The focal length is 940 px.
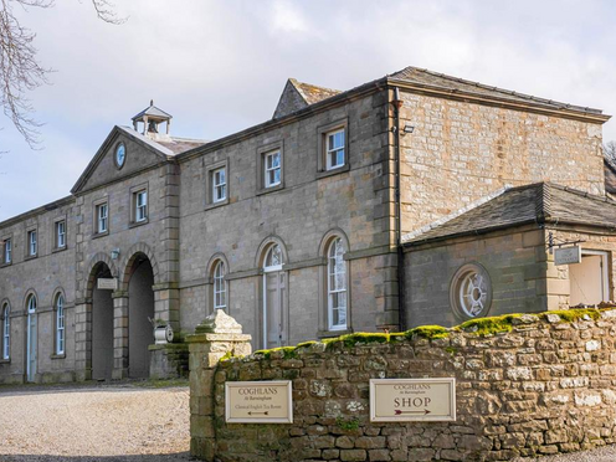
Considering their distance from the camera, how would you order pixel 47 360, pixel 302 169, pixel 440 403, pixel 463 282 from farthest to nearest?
1. pixel 47 360
2. pixel 302 169
3. pixel 463 282
4. pixel 440 403

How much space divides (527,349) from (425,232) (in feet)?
32.2

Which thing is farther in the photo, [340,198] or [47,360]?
[47,360]

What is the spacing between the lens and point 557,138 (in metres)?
24.7

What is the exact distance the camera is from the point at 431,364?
39.3 ft

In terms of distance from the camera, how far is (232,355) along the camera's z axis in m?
13.7

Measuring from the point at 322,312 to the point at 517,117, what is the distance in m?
7.05

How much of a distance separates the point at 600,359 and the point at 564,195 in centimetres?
882

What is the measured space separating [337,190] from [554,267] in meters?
6.82

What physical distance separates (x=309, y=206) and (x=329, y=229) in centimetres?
108

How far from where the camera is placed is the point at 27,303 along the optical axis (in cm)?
4070

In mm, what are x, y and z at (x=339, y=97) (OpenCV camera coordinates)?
(783, -3287, 23252)

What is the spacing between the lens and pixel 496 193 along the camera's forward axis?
2351 cm

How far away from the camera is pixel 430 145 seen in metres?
22.5

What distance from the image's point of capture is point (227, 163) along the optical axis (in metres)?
27.8

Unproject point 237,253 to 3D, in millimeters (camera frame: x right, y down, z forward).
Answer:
(-2001, 658, 26859)

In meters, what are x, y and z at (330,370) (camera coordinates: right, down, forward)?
(0.30, 1.84, 12.33)

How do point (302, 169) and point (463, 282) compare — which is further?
point (302, 169)

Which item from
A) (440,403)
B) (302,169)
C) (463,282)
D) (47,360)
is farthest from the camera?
(47,360)

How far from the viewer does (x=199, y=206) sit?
2888cm

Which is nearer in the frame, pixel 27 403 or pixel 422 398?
pixel 422 398

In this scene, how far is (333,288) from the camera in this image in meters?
23.6

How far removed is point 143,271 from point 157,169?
14.4 feet
